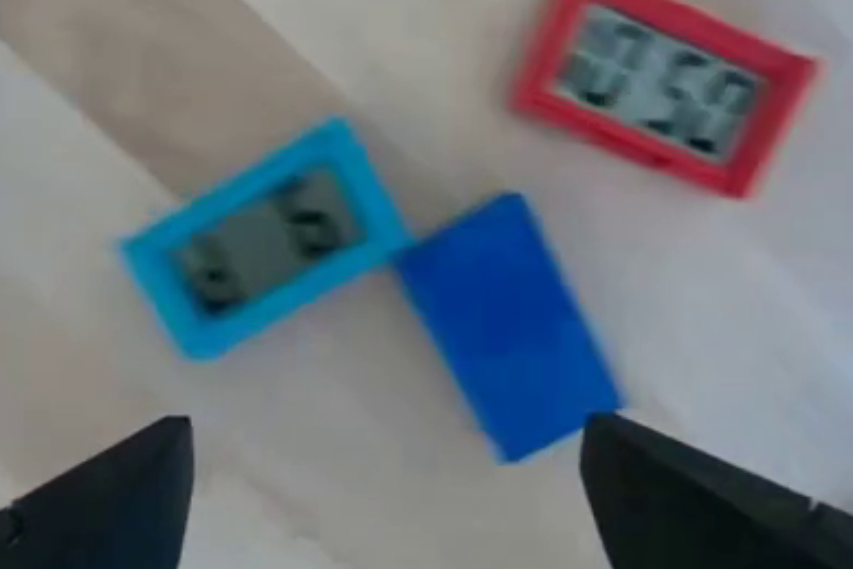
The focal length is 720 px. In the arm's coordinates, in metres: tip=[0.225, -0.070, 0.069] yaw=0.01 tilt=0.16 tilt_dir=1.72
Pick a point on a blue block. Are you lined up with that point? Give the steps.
Blue block: pixel (480, 275)
Spot straight below the gripper: (374, 329)
Error right in the image ≈ 0.026 m
Error up in the image ≈ 0.017 m
Image right, in the arm's axes = (cos(yaw), sin(yaw)) = (cos(0.01), sin(0.01)) = (1.000, 0.010)
Image up, in the arm's axes = (-sin(yaw), cos(yaw)) = (-0.010, 1.000)
Move = error right × image right + error up × image up = 0.026 × (1.000, 0.010) + 0.017 × (-0.010, 1.000) = (0.026, 0.017) m
Goal = tip + move = (0.225, -0.070) + (0.026, 0.017) = (0.251, -0.053) m
Length of the move = √(0.026² + 0.017²) = 0.031 m
Lined up (within 0.02 m)? 0.031 ≥ 0.02, so no
